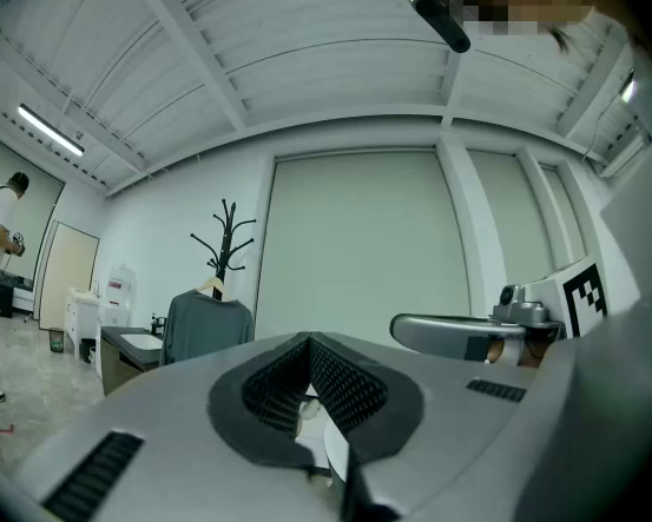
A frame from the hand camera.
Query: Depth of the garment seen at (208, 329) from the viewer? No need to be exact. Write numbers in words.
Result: Seventy-five centimetres.
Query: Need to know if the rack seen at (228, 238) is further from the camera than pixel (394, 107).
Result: No.
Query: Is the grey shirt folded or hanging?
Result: Hanging on a hanger
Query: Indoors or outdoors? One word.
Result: Indoors
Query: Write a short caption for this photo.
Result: A fisheye view over a grey gripper shows a white room with a shirt on a hanger and a black coat stand.
